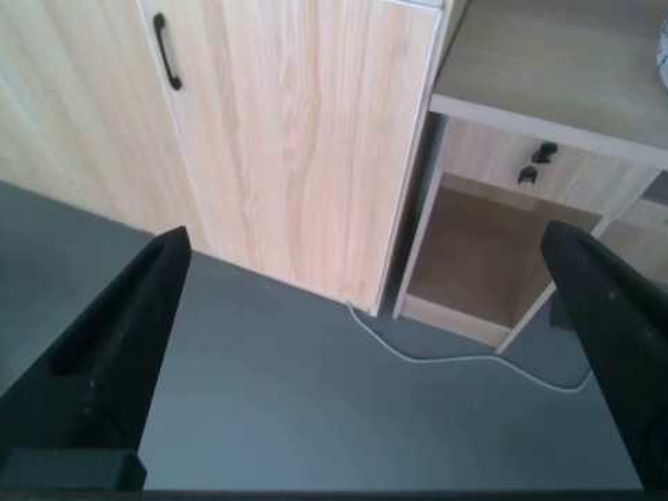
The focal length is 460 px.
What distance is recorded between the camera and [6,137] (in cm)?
108.6

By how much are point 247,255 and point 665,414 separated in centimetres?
106.0

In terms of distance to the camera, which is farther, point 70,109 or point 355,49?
point 70,109

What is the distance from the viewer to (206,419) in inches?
39.99

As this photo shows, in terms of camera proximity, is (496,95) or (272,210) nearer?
(496,95)

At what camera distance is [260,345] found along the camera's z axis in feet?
3.698

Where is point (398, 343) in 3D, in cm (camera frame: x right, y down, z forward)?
(16.3, 23.5, 116.1)

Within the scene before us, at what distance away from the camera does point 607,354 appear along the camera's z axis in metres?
0.102

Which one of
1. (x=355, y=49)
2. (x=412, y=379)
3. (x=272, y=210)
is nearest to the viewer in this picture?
(x=355, y=49)

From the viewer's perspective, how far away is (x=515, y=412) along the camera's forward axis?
3.565 ft

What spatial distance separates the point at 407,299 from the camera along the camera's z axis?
110.8 cm

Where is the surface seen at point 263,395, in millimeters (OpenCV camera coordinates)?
(-163, 339, 1059)

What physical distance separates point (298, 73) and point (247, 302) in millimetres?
667

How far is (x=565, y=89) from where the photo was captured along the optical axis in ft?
2.183

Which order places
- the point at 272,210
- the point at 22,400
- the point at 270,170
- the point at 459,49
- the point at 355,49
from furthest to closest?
the point at 272,210 → the point at 270,170 → the point at 459,49 → the point at 355,49 → the point at 22,400

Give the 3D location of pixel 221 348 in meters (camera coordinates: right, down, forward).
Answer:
(-0.273, 0.241, 1.116)

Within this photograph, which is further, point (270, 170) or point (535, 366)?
point (535, 366)

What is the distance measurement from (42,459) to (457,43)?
2.546 ft

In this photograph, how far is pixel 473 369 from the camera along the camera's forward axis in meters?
1.137

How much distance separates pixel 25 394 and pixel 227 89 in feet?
2.455

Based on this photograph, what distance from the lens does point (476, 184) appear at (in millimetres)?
1243

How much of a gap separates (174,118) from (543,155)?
627mm

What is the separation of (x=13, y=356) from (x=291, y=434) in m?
0.675
